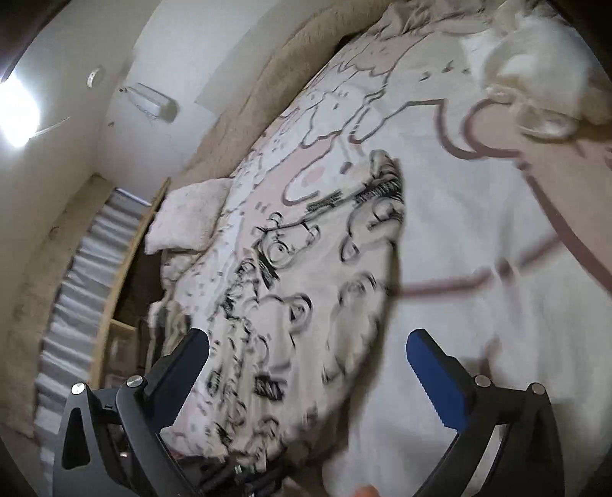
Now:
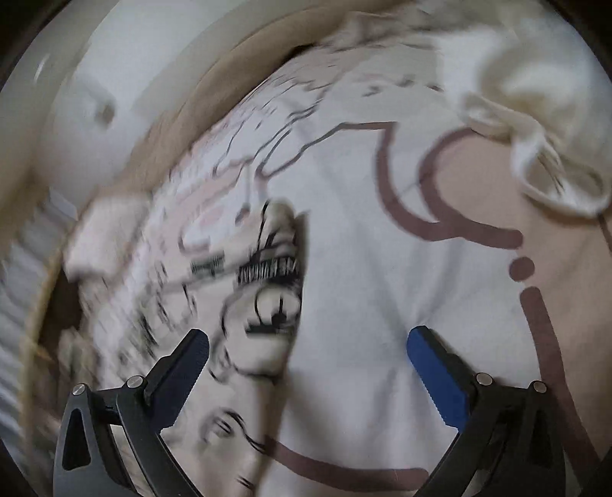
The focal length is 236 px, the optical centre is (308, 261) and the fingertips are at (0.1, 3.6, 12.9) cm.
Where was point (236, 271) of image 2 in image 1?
[352, 198]
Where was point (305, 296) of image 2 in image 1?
[406, 199]
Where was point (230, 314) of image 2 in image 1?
[355, 222]
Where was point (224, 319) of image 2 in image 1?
[351, 226]
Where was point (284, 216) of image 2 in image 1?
[385, 158]
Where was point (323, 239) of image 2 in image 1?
[412, 169]
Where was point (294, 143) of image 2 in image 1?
[376, 117]
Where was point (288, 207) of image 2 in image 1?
[386, 154]
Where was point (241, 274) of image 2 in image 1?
[358, 199]
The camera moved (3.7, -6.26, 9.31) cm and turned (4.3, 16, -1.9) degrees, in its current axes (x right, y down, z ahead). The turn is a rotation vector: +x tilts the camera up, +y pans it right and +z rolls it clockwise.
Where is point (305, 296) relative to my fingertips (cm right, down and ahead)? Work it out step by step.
In image 1: (406, 199)
Lens distortion: too large to triangulate
Depth ≈ 13.7 cm
Right of the camera = (x - centre x) * depth / focal length = (305 - 308) * 13.7 / 236 = -0.2 cm
Down from the camera = (y - centre y) * depth / focal length = (296 - 261) * 13.7 / 236 = 2.0 cm
From the fingertips = (right, down, depth) - fingertips = (-0.2, 2.0, 13.7) - (0.1, 3.6, 12.9) = (-0.3, -1.6, 0.8) cm
Would closing now pinch that exact spot? maybe
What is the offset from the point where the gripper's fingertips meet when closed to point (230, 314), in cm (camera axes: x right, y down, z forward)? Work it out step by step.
In image 1: (355, 222)
Lens distortion: small
Without the rotation = (355, 222) rotated by (-4.3, -16, 1.9) degrees = (289, 241)
Shift in y = 241 - 314 = -73 px
Pixels from centre = 241 - 261 = -20 px
Depth = (focal length * move down - pixels from centre * move ahead) / shift = (236 * (-6.26) - (-20) * 9.31) / (-73) = (-1477.36 - (-186.2)) / (-73) = -1291.16 / (-73) = 17.7 cm
Right of the camera ≈ -6.2 cm
Down from the camera ≈ 4.2 cm
From the fingertips = (right, down, depth) - fingertips = (-6.2, 4.2, 17.7) - (0.1, 3.6, 12.9) = (-6.3, 0.6, 4.8) cm
Would closing now pinch that exact spot? no
